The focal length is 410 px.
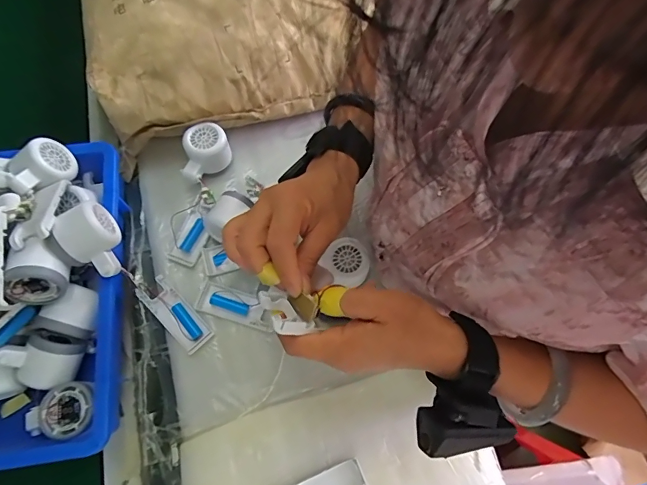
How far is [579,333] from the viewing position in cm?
24.9

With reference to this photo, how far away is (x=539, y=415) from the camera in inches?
11.94

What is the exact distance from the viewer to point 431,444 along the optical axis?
0.949 ft

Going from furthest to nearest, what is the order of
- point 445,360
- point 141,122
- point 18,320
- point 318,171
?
point 141,122
point 18,320
point 318,171
point 445,360

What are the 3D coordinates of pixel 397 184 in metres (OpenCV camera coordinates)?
(0.061, -0.048, 0.340)

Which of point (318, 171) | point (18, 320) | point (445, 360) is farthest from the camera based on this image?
point (18, 320)

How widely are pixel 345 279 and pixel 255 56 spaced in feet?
1.028

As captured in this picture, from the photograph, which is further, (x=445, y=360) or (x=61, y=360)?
(x=61, y=360)

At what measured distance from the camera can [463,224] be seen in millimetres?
293

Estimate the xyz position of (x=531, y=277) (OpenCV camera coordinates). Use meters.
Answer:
(0.131, 0.022, 0.261)

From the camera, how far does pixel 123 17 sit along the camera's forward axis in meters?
0.550

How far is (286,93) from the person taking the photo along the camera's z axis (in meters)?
0.577

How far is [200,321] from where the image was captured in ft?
1.710

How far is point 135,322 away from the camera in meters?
0.527

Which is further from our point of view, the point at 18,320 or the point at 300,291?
the point at 18,320

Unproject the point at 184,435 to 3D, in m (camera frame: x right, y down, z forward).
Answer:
(-0.162, 0.226, 0.483)

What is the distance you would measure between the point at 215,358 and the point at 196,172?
9.70 inches

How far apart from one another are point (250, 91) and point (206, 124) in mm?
75

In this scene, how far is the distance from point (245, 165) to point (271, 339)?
0.247 metres

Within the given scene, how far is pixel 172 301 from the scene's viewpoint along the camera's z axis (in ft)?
1.730

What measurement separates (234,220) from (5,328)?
0.301m

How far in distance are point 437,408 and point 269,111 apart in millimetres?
445

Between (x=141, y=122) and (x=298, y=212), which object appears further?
(x=141, y=122)
